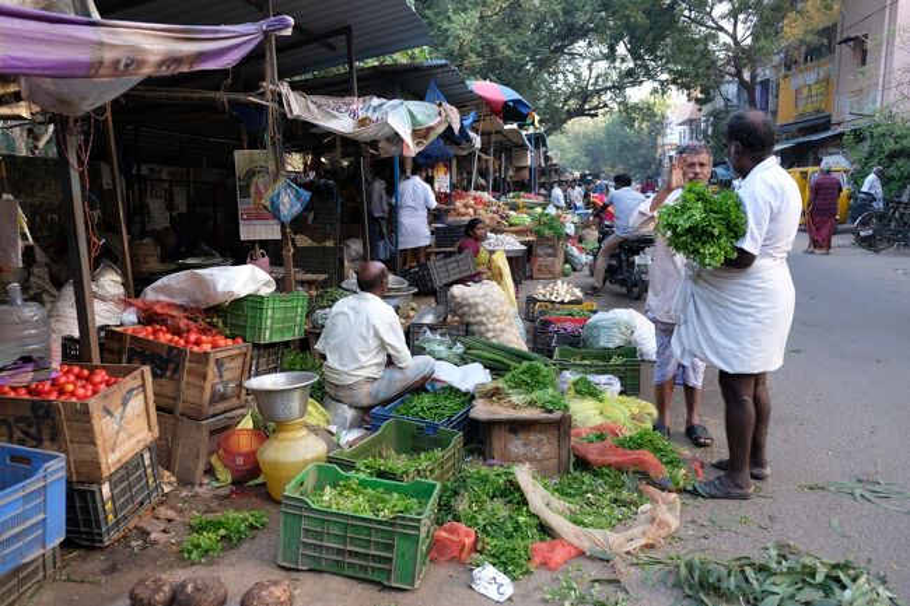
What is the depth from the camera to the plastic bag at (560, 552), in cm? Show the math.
Edge pixels: (530, 561), (583, 552)
Actual span across the line of sight ≈ 28.7 cm
Apparent span = sqrt((583 - 530)^2 + (561 - 552)^2) = 54 px
Focal length ≈ 670 px
Distance = focal length * actual span / apparent span = 670 * 28.7 / 54 = 356.1 cm
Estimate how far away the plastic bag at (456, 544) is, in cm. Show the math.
Edge pixels: (431, 542), (476, 542)
Actual span across the line of sight ≈ 24.3 cm
Apparent span = 476 - 431 = 45 px
Distance = focal length * actual span / apparent span = 670 * 24.3 / 45 = 361.8 cm
